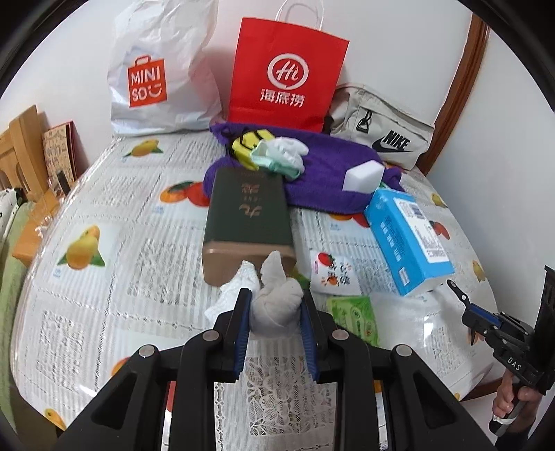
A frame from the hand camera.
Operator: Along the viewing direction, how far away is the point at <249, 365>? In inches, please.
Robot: 6.5 inches
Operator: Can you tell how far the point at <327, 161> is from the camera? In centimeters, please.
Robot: 40.8 centimeters
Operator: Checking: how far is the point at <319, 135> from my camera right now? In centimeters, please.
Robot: 42.1 centimeters
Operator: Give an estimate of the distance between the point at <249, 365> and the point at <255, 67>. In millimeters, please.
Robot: 500 millimeters
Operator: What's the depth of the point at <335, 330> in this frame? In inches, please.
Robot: 3.3 inches
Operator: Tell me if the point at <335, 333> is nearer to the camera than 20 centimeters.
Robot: Yes
